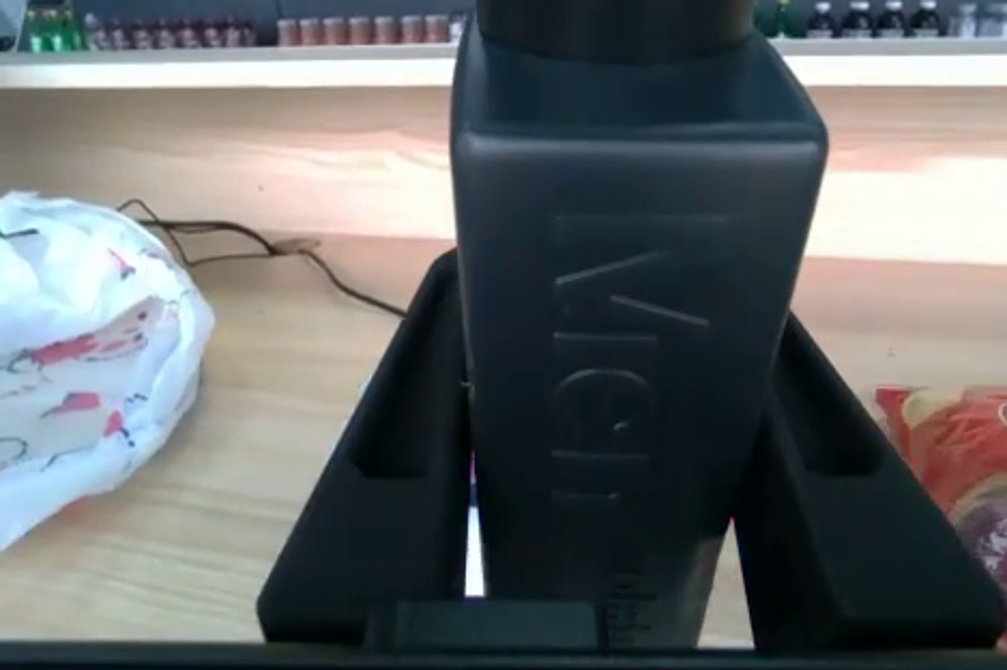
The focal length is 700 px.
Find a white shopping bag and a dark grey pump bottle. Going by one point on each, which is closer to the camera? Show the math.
White shopping bag: at (35, 327), depth ~ 47.4 cm
Dark grey pump bottle: at (640, 144), depth ~ 6.2 cm
Compare the depths: 6.2 < 47.4
Answer: dark grey pump bottle
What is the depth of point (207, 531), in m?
0.316
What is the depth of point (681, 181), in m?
0.064
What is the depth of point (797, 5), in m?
1.808
